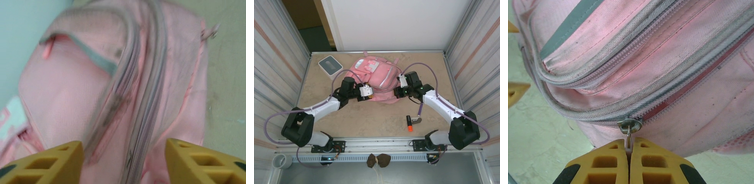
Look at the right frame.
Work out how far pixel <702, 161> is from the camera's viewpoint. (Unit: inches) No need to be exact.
8 in
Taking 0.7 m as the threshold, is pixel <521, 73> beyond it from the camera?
no
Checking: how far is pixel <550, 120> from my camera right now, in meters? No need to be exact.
0.31 m
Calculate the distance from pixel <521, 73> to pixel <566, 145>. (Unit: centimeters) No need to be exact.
22 cm
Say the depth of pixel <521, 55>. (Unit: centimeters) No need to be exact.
38 cm
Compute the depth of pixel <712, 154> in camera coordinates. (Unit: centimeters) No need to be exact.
19 cm
